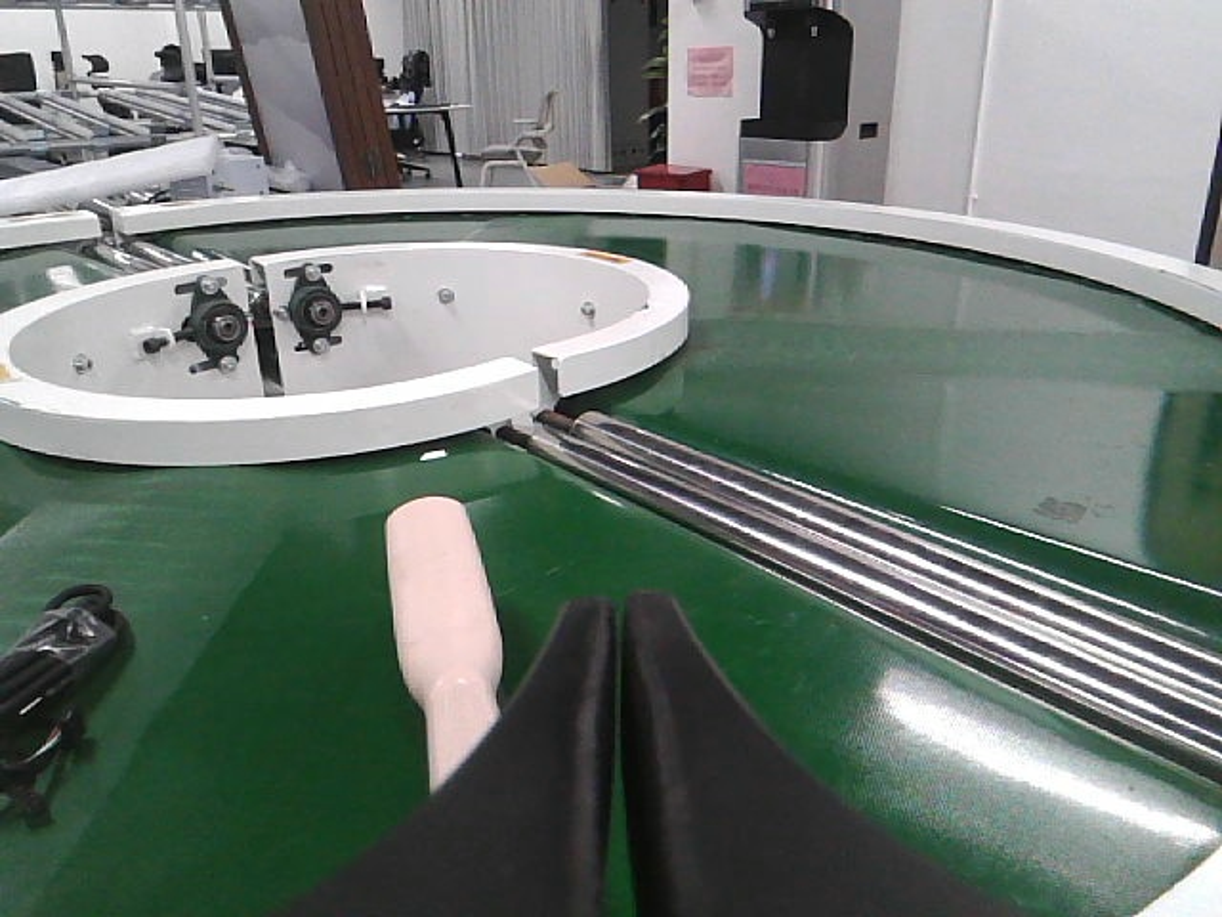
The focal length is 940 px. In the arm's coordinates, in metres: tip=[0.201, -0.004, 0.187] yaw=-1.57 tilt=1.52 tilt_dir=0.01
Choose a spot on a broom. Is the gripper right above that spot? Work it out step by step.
Broom: at (443, 614)
Where the gripper would land: below the image
Gap right in the image: about -0.061 m
Gap up in the image: about 0.192 m
Image right, in the arm's axes = (cos(yaw), sin(yaw)) = (cos(-1.57), sin(-1.57)) = (0.001, -1.000)
Image up, in the arm's axes = (-sin(yaw), cos(yaw)) = (1.000, 0.001)
Move = gap right * image right + gap up * image up = -0.061 * (0.001, -1.000) + 0.192 * (1.000, 0.001) = (0.192, 0.061) m
Goal = tip + move = (0.201, -0.004) + (0.192, 0.061) = (0.393, 0.057) m
Distance to move = sqrt(0.192^2 + 0.061^2) = 0.201 m
Lined up (within 0.02 m)? 0.201 >= 0.02, so no
